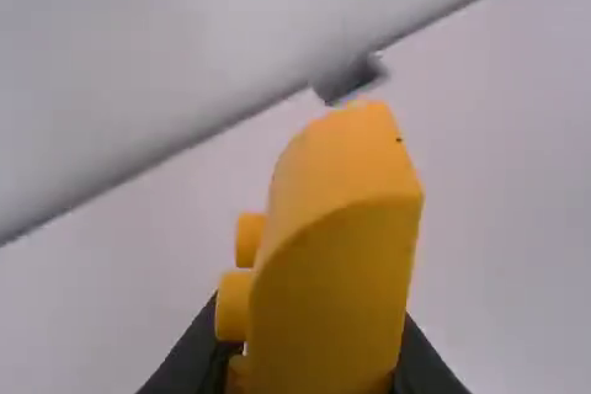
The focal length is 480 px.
in my own camera frame should I move up or down so I'm pointing straight at the yellow block @ 326,291
Options: up | down
Answer:
up
By how much, and which way, is the yellow block @ 326,291 off to the side of the gripper (metres)?
Answer:
Right by 0.003m.
